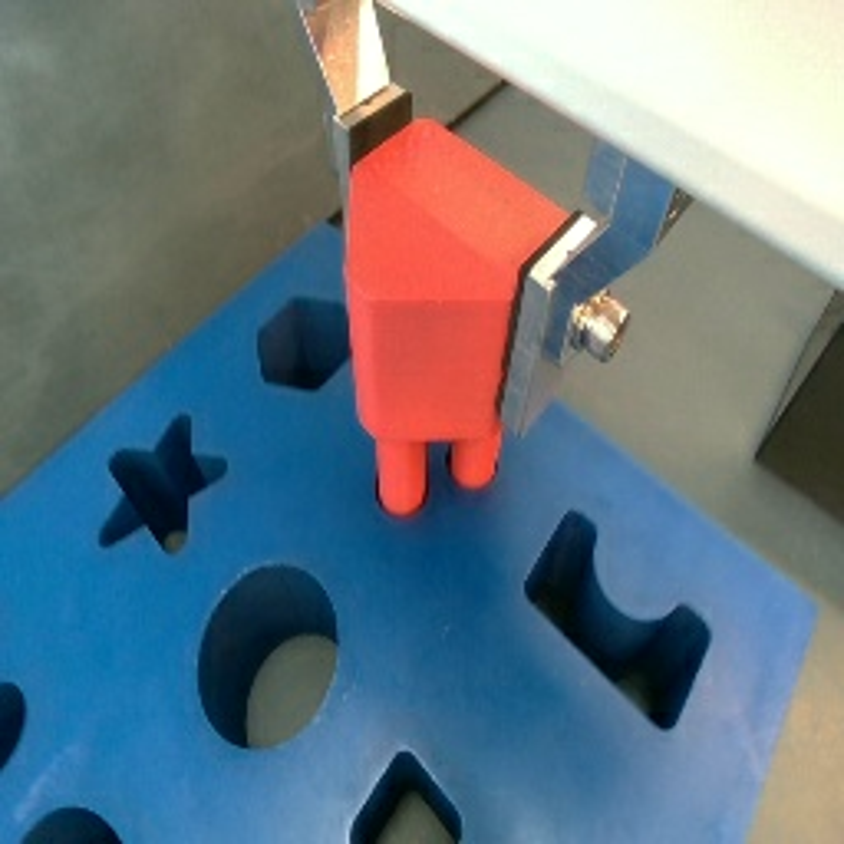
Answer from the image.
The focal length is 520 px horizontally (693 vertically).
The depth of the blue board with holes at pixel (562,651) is 16 centimetres.
